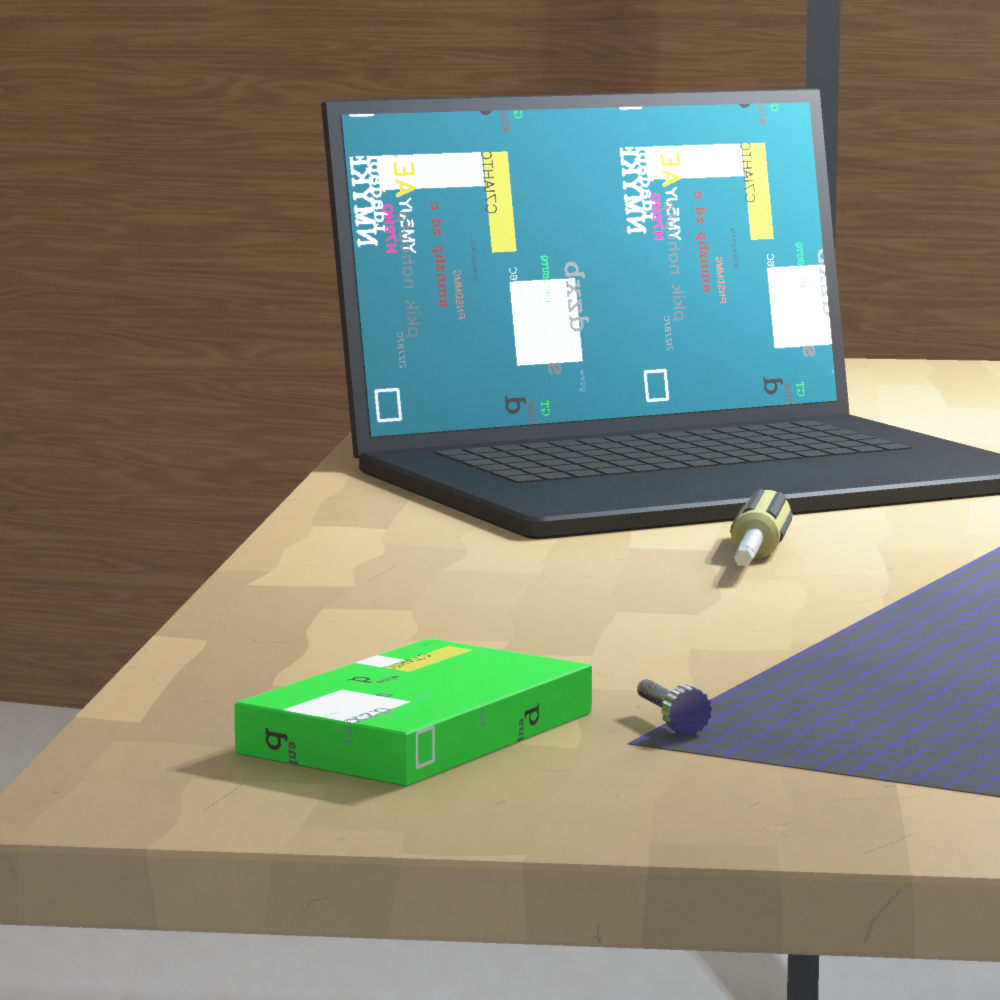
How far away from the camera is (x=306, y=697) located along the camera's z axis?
116.3cm

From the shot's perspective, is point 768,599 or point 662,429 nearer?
point 768,599

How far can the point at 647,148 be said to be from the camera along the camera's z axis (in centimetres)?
186.2

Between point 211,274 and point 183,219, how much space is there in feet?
0.28

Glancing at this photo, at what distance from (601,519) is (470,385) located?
9.43 inches

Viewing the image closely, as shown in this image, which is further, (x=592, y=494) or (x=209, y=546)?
(x=209, y=546)

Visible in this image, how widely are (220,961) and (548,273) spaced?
163.6 cm

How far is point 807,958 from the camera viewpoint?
2975 millimetres

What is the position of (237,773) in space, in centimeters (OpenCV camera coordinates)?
(-10.0, 10.4, 113.4)

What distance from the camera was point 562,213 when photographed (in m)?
1.83

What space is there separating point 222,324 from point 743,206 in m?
2.35

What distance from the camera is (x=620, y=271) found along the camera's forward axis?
6.068ft

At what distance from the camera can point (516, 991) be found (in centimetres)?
320.0

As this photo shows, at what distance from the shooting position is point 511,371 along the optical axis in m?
1.81

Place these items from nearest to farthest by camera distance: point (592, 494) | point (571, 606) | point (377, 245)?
1. point (571, 606)
2. point (592, 494)
3. point (377, 245)

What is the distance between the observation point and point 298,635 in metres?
1.36

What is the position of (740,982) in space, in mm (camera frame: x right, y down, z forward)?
(260, 521, 3229)
